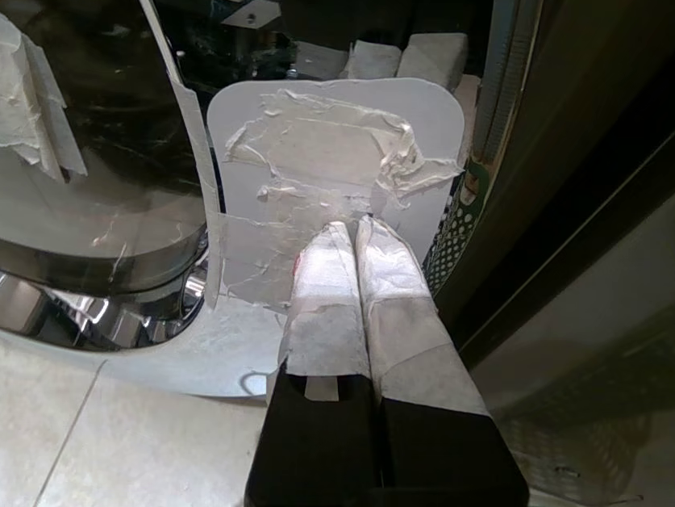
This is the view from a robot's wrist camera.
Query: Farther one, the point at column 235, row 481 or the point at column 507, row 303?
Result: the point at column 235, row 481
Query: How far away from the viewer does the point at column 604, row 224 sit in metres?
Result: 0.282 m
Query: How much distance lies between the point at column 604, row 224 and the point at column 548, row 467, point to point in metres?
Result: 0.340 m
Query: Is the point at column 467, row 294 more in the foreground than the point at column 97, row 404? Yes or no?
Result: yes
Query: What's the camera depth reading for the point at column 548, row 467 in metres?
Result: 0.524 m
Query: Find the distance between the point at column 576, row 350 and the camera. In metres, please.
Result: 0.360 m
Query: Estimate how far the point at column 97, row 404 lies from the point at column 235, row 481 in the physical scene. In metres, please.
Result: 0.200 m
